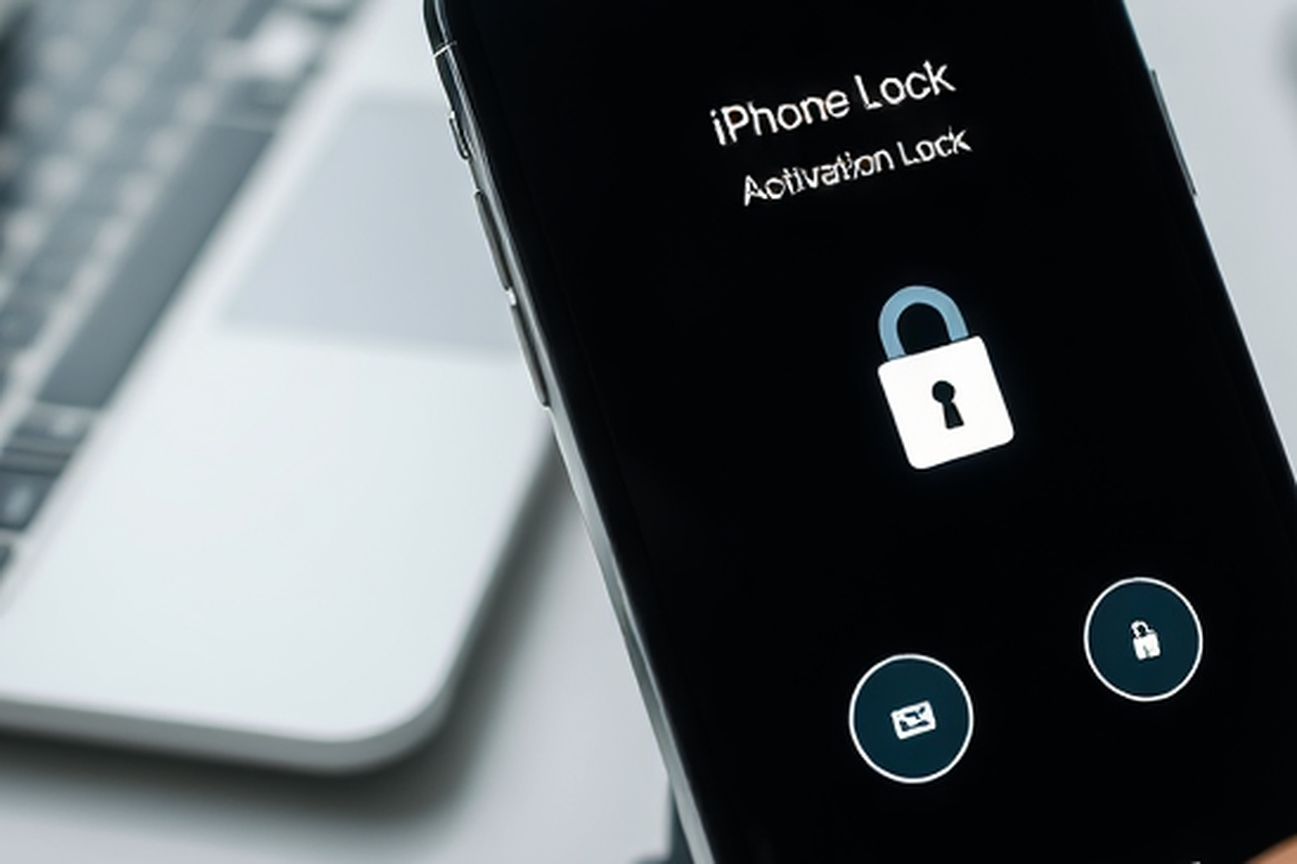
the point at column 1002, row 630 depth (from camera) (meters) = 0.527
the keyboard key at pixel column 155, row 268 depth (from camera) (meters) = 0.658
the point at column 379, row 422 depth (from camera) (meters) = 0.631
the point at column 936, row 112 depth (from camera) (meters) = 0.543
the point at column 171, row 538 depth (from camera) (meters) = 0.604
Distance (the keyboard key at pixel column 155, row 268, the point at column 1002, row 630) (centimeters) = 24.5
